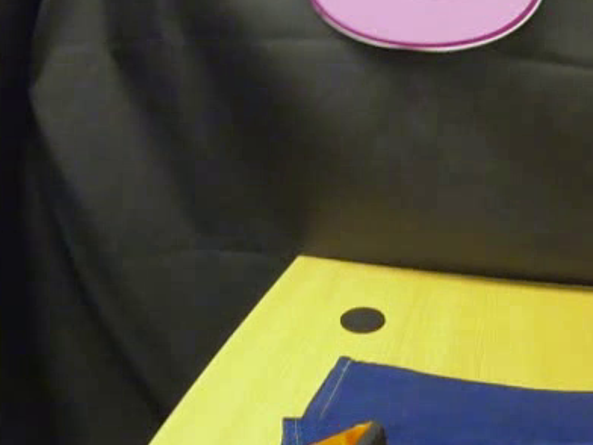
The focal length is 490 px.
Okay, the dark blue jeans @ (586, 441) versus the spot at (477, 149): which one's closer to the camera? The dark blue jeans @ (586, 441).
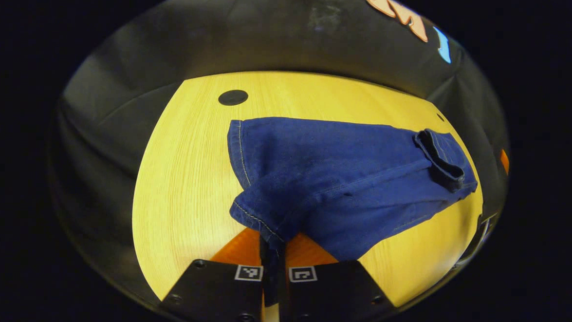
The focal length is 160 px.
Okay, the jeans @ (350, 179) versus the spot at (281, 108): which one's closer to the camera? The jeans @ (350, 179).
